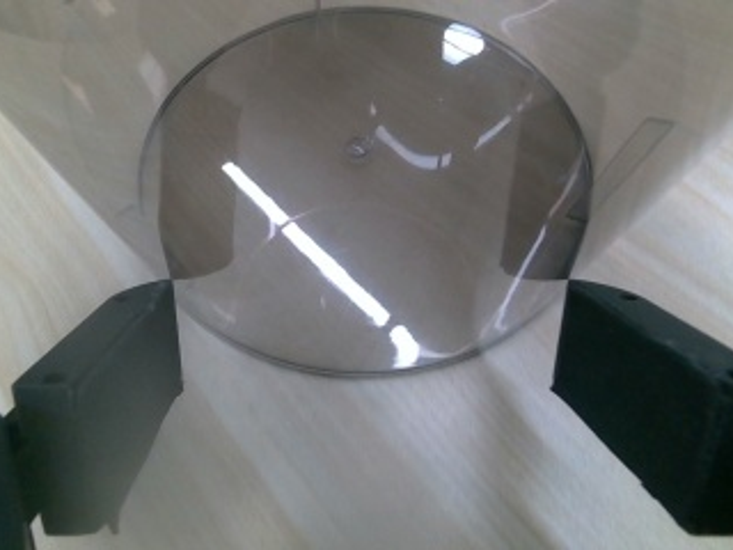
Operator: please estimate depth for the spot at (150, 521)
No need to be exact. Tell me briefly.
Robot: Roughly 0.11 meters.
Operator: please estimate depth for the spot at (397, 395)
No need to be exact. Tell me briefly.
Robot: Roughly 0.12 meters.
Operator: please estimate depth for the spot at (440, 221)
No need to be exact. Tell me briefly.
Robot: Roughly 0.13 meters.
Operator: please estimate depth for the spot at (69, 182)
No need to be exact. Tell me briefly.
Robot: Roughly 0.15 meters.
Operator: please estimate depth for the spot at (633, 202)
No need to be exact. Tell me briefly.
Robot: Roughly 0.14 meters.
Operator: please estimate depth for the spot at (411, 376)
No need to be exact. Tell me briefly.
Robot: Roughly 0.12 meters.
